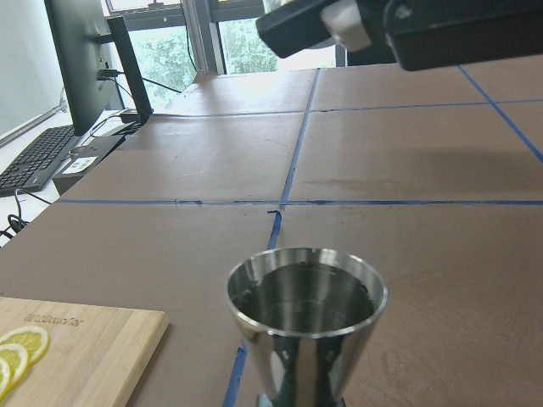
The distance between the camera and the spot at (357, 95) comes out to 982mm.
The estimated distance from the spot at (235, 347) to the spot at (14, 356) is 204mm.
Between the spot at (297, 268) and the spot at (416, 137), the distance is 657mm.
Of the spot at (14, 356) and the spot at (416, 137), the camera is farther from the spot at (416, 137).
For the spot at (235, 347) versus the spot at (297, 268), closer to the camera is the spot at (297, 268).
As the crow flies, the spot at (215, 90) to the spot at (357, 95) is 426mm.
In camera coordinates, the spot at (215, 90) has a depth of 1162mm.
